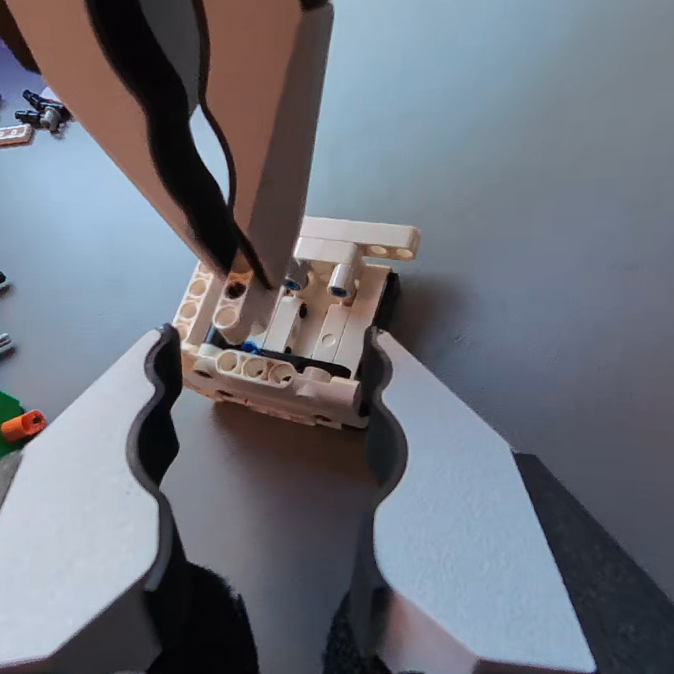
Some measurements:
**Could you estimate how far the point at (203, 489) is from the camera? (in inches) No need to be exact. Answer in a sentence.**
The camera is separated from the point at (203, 489) by 6 inches.

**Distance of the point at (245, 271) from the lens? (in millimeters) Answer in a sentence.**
From the lens, the point at (245, 271) is about 142 millimeters away.

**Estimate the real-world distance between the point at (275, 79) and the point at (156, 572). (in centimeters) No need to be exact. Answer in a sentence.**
The point at (275, 79) and the point at (156, 572) are 9 centimeters apart.

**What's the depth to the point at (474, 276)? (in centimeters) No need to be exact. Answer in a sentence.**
The point at (474, 276) is at a depth of 18 centimeters.

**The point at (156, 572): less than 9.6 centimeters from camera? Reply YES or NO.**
YES.

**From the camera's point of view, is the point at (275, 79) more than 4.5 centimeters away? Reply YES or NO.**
YES.

